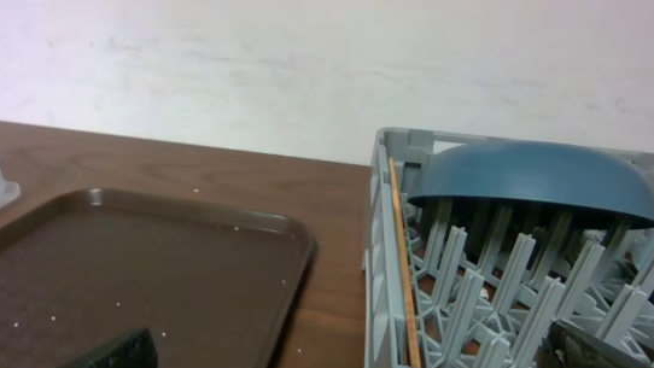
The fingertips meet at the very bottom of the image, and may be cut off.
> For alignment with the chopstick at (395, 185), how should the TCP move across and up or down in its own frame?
It's 45 mm right and 47 mm down in the gripper's frame.
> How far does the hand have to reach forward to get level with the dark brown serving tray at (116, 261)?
Approximately 246 mm.
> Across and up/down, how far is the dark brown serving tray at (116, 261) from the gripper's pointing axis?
Move 216 mm left and 123 mm down.
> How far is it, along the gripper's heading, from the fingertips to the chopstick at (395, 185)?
I'd say 251 mm.
